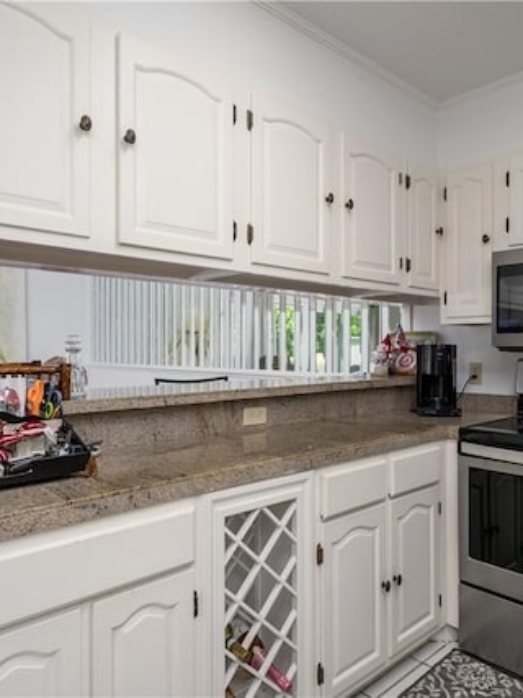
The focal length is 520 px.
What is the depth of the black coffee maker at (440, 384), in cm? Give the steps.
Endpoints: (437, 342), (437, 416)
Real size ~ 34.5 cm
Size in the image = 416 - 342 = 74 px
Depth = focal length * real size / size in the image = 520 * 34.5 / 74 = 242.4 cm
